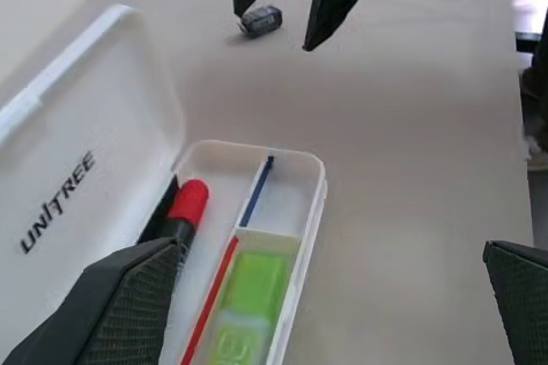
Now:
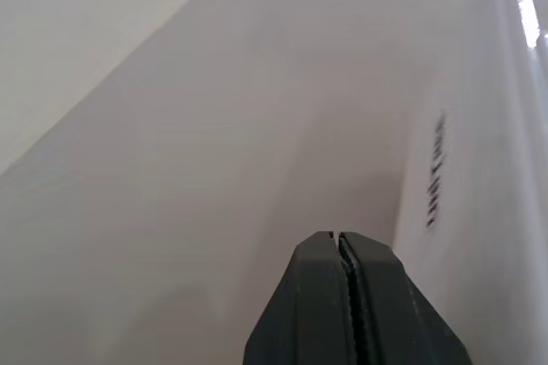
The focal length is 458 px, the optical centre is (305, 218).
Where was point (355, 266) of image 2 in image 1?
on the gripper
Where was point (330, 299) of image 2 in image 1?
on the gripper
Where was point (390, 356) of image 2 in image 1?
on the gripper
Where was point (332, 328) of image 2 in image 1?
on the gripper
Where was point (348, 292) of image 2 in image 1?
on the gripper
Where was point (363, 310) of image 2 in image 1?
on the gripper
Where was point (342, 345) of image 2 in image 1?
on the gripper
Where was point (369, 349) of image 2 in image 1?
on the gripper
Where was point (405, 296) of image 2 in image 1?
on the gripper
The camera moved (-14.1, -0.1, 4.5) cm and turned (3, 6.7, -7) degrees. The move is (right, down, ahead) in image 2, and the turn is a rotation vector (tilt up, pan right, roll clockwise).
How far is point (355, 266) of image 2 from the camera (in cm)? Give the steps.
In image 1: it moves with the camera, so can't triangulate
Depth by eye ~ 7.5 cm
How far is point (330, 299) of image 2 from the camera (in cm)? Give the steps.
In image 1: it moves with the camera, so can't triangulate
Depth by eye ~ 6.7 cm
